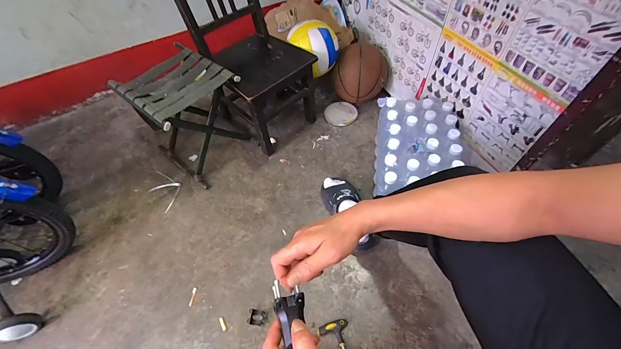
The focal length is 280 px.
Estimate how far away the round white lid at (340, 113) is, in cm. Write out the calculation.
Edges: (323, 113), (358, 113)
Actual span ≈ 15.1 cm
Span in the image = 358 - 323 = 35 px
Depth = focal length × actual span / span in the image = 280 × 15.1 / 35 = 120.8 cm
